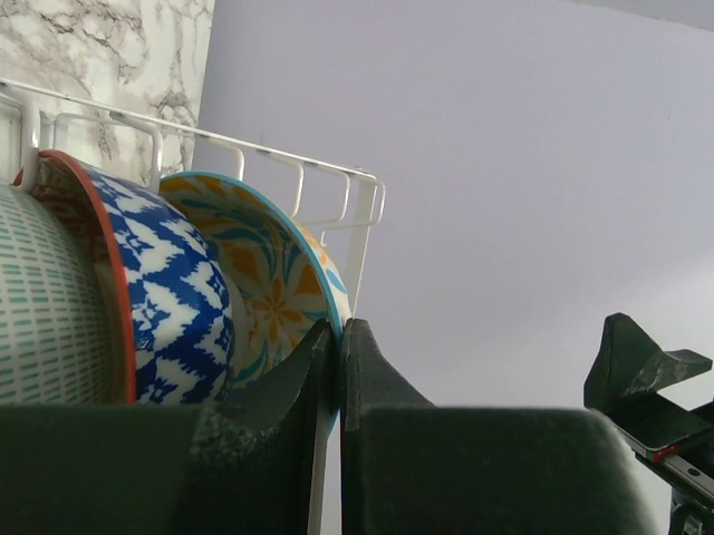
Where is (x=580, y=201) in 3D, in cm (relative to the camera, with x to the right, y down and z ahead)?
(30.3, -10.0, 60.1)

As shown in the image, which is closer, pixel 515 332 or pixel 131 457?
pixel 131 457

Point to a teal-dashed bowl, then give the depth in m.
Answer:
(45, 301), 0.090 m

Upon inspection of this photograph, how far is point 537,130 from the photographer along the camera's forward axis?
1.935 ft

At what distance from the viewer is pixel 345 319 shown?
5.75 inches

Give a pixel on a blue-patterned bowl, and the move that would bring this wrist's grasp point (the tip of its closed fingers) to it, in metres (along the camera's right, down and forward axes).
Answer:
[179,290], offset (-0.038, -0.014, -0.041)

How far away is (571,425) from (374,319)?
583mm

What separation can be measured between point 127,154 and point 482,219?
43.5 centimetres

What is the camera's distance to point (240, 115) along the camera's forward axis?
1.868 feet

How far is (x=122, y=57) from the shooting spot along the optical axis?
0.336 meters

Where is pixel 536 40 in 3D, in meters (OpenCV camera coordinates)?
(0.233, -0.310, 0.577)

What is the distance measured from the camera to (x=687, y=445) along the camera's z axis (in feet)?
0.918

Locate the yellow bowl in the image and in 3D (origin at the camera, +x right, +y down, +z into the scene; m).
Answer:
(275, 295), at (-0.039, 0.010, 0.201)

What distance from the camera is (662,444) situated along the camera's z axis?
277mm

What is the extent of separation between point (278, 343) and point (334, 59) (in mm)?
477

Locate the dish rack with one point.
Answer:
(296,167)

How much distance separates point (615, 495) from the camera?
3.0 centimetres

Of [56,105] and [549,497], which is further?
[56,105]

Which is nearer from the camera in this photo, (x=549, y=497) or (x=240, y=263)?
(x=549, y=497)

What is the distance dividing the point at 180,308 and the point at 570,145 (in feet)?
2.018

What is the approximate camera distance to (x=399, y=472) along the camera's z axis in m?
0.031
